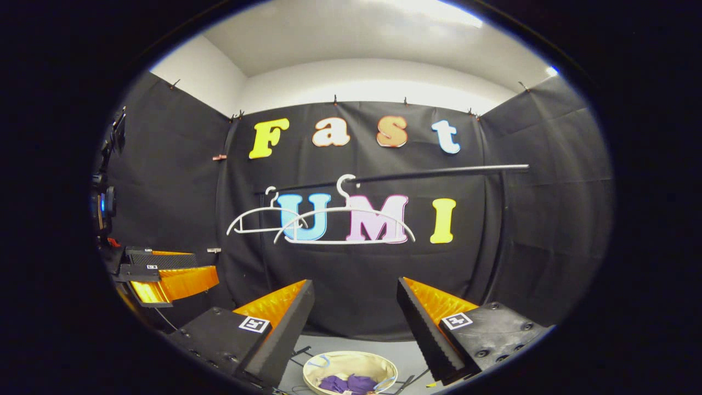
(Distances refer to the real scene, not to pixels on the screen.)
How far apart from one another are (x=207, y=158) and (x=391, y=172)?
1204 millimetres

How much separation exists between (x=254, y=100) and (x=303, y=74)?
591mm

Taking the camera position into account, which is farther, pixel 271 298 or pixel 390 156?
pixel 390 156

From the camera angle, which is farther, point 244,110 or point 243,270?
point 244,110

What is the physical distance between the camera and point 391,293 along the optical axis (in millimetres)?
909

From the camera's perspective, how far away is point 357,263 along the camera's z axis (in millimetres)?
941

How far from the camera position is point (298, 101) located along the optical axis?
1.284 metres

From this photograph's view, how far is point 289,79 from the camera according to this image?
134.4 centimetres

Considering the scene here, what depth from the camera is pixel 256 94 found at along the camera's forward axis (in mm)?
1316

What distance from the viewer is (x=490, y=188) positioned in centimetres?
89.4

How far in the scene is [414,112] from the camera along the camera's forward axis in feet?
3.337

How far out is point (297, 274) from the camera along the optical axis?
945 mm

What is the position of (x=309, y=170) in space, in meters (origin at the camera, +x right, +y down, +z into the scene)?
(-0.249, -0.205, 0.972)

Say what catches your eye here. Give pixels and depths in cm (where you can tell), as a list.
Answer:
- round beige laundry hamper (351, 359)
- grey floor (408, 350)
- rail (412, 173): 34.3 cm
- stand (453, 171): 29.5 cm

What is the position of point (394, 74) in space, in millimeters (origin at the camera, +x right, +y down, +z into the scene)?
(428, -1483, 1310)

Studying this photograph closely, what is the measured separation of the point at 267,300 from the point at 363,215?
2.681 ft

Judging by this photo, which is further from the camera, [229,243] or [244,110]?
[244,110]

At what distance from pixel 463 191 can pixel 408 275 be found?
664 mm
